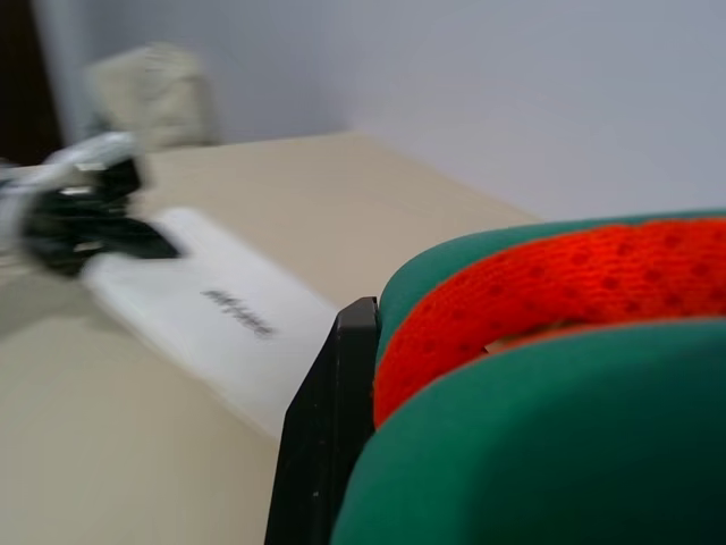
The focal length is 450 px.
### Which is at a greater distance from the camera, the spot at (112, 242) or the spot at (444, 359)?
The spot at (112, 242).

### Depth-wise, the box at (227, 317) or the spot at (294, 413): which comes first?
The spot at (294, 413).

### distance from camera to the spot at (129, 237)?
Approximately 35.4 cm.

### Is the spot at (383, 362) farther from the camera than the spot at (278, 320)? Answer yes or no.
No.

